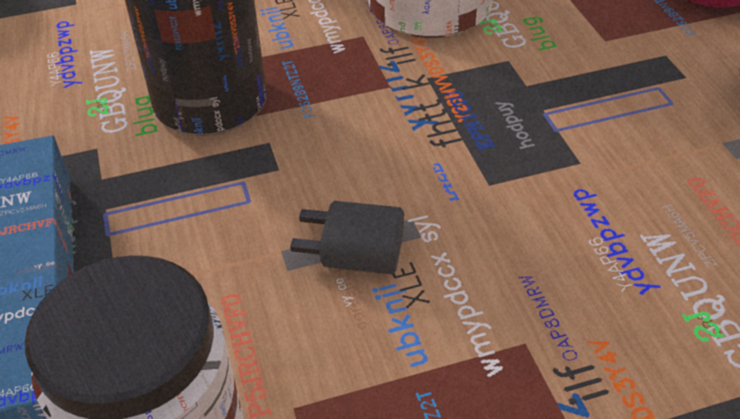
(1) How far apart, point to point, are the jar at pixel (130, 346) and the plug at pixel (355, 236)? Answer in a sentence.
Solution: The segment joining the jar at pixel (130, 346) and the plug at pixel (355, 236) has a length of 17.2 cm.
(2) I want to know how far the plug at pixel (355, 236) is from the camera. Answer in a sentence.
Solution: The plug at pixel (355, 236) appears at a camera distance of 46.3 cm.
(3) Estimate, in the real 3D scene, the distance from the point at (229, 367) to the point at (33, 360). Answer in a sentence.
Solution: The distance from the point at (229, 367) to the point at (33, 360) is 7.3 cm.
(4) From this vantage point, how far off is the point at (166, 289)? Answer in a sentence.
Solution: In camera coordinates, the point at (166, 289) has a depth of 33.1 cm.
